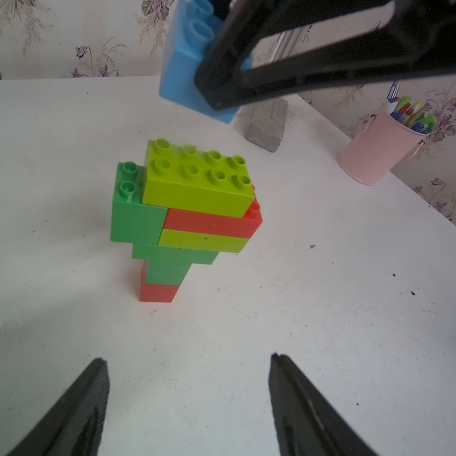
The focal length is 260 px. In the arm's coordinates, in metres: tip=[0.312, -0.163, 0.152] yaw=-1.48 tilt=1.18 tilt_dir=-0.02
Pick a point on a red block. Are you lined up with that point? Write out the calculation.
Red block: pixel (179, 213)
Where the gripper would land if it went straight down: (146, 414)
Error right in the image: about -0.009 m (as if seen from straight overhead; perspective puts the point's pixel right of the landing spot)
Error up in the image: about 0.068 m
Image right, in the arm's axes = (cos(yaw), sin(yaw)) = (cos(-1.48), sin(-1.48)) = (0.091, -0.996)
Image up, in the arm's axes = (-sin(yaw), cos(yaw)) = (0.996, 0.091)
Move = error right * image right + error up * image up = -0.009 * (0.091, -0.996) + 0.068 * (0.996, 0.091) = (0.067, 0.015) m
Target = tip + move = (0.312, -0.163) + (0.067, 0.015) = (0.379, -0.148) m
Distance to move = sqrt(0.067^2 + 0.015^2) = 0.069 m
Lined up (within 0.02 m)? 0.069 >= 0.02, so no
